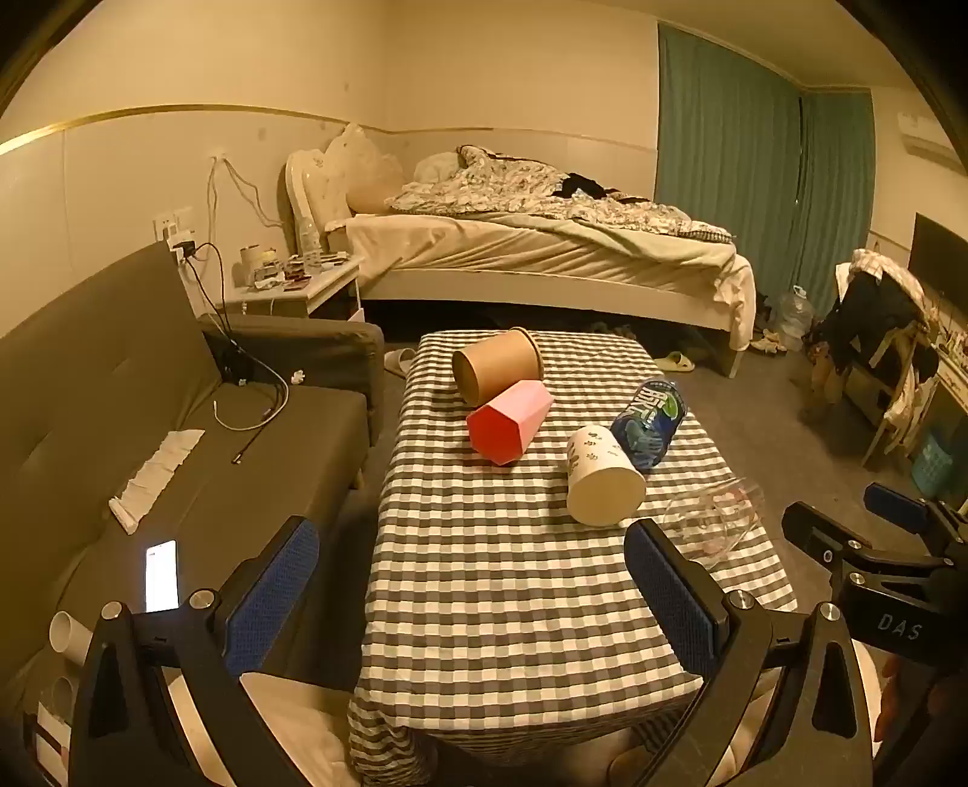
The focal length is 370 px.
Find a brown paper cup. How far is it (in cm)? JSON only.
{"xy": [497, 363], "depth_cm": 42.7}
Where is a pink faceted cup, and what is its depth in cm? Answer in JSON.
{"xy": [512, 421], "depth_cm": 35.2}
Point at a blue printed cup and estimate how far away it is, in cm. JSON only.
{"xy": [651, 421], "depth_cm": 34.1}
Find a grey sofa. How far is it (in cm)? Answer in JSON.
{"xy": [152, 424], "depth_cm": 64.5}
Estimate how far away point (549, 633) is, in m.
0.24
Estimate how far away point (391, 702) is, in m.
0.20
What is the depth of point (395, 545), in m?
0.30
